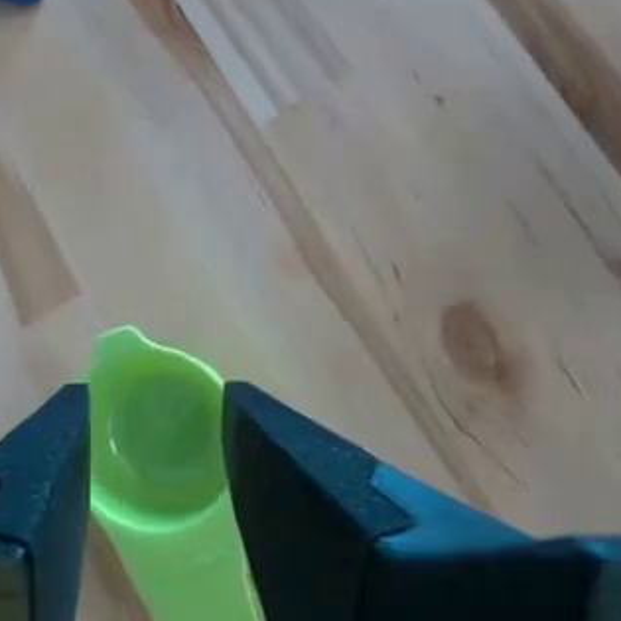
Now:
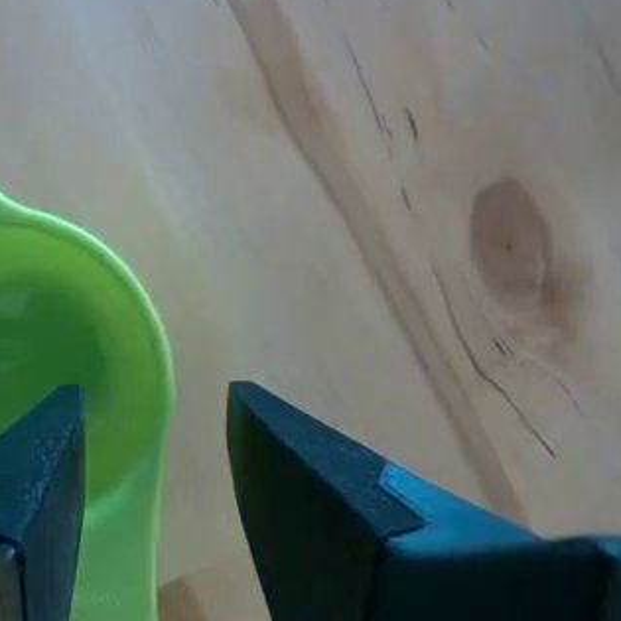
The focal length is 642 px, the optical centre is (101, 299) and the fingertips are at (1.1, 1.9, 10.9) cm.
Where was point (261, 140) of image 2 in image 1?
[301, 288]
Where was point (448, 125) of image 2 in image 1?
[421, 269]
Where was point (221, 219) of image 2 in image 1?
[281, 338]
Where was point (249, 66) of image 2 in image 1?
[289, 241]
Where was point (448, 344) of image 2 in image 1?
[435, 409]
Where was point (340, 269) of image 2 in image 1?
[358, 364]
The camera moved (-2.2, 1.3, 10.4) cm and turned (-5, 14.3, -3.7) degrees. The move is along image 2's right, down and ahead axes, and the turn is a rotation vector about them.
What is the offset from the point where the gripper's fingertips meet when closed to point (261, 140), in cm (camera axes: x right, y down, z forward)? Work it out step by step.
Match in image 1: (301, 288)
Lens distortion: small
With the camera's turn undone = (301, 288) rotated by (5, -14.3, 3.7) degrees = (137, 241)
Shift in x = 137 - 261 = -124 px
Pixels from centre = 137 - 101 = 36 px
Depth = (focal length · move right - pixels from centre · move ahead) / shift = (642 · (-2.2) - 36 · 10.4) / (-124) = (-1412.4 - 374.4) / (-124) = -1786.8 / (-124) = 14.4 cm
Right of the camera = (x - centre x) · depth / focal length = (261 - 101) · 14.4 / 642 = 3.6 cm
Down from the camera = (y - centre y) · depth / focal length = (140 - 299) · 14.4 / 642 = -3.6 cm
Offset = (right, down, depth) - fingertips = (3.6, -3.6, 14.4) - (1.1, 1.9, 10.9) = (2.5, -5.5, 3.5) cm
Between the fingers? no
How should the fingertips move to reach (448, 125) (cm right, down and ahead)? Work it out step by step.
Match in image 1: (421, 269)
Lens distortion: small
With the camera's turn undone = (421, 269) rotated by (5, -14.3, 3.7) degrees = (244, 231)
Shift in x = 244 - 448 = -204 px
Pixels from centre = 244 - 101 = 143 px
Depth = (focal length · move right - pixels from centre · move ahead) / shift = (642 · (-2.2) - 143 · 10.4) / (-204) = (-1412.4 - 1487.2) / (-204) = -2899.6 / (-204) = 14.2 cm
Right of the camera = (x - centre x) · depth / focal length = (448 - 101) · 14.2 / 642 = 7.7 cm
Down from the camera = (y - centre y) · depth / focal length = (125 - 299) · 14.2 / 642 = -3.8 cm
Offset = (right, down, depth) - fingertips = (7.7, -3.8, 14.2) - (1.1, 1.9, 10.9) = (6.6, -5.7, 3.3) cm
Between the fingers? no
